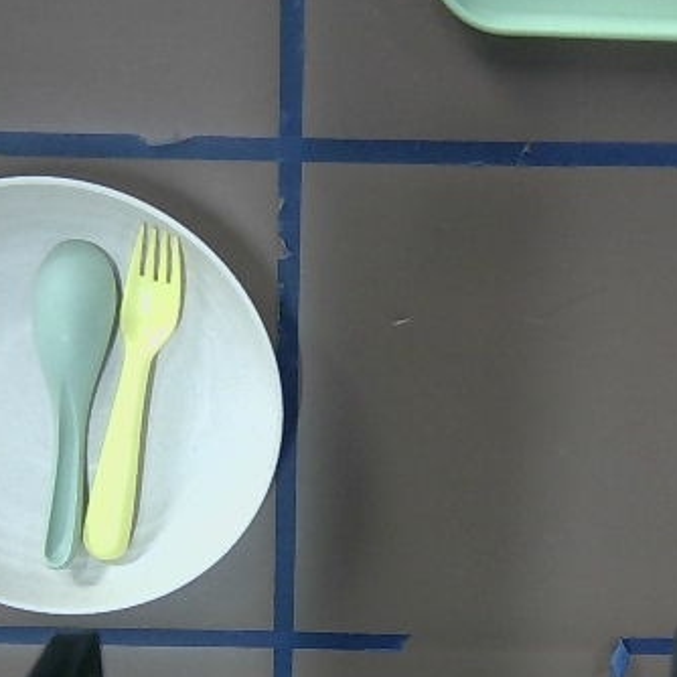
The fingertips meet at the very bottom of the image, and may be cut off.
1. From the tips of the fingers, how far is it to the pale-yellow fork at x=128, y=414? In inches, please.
The gap from the gripper tips to the pale-yellow fork at x=128, y=414 is around 11.2 inches.
